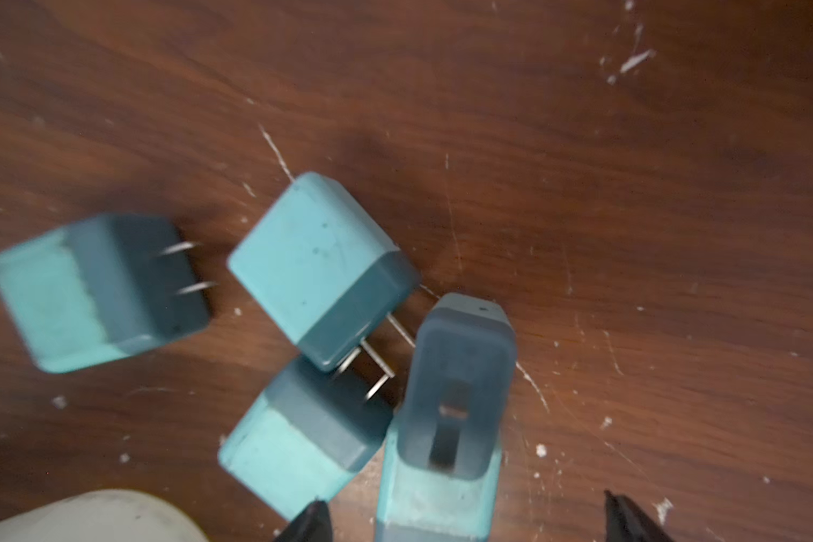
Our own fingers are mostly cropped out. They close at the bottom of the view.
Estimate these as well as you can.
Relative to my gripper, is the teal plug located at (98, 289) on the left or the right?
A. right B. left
B. left
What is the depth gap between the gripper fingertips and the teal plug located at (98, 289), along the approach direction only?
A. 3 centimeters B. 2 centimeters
A. 3 centimeters
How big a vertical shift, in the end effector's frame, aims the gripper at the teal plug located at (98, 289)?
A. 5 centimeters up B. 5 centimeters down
A. 5 centimeters up
